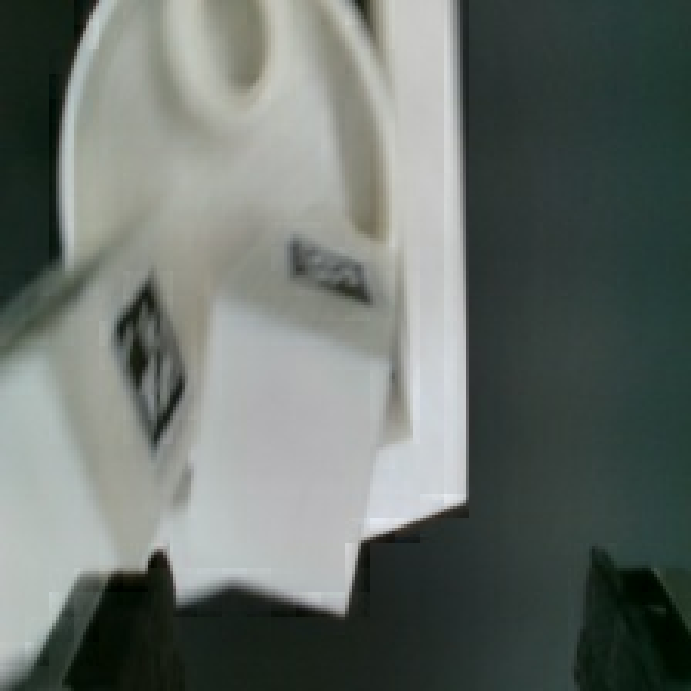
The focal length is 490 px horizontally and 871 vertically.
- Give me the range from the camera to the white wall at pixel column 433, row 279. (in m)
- About 0.163 meters from the camera.
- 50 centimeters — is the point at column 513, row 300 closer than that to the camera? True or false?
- true
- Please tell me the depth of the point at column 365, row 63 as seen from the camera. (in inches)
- About 6.4 inches from the camera.
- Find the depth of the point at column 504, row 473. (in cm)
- Looks like 22.0 centimeters.
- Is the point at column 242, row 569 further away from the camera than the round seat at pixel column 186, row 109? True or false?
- false
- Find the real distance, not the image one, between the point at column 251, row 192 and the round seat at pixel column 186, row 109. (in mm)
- 25 millimeters or so.
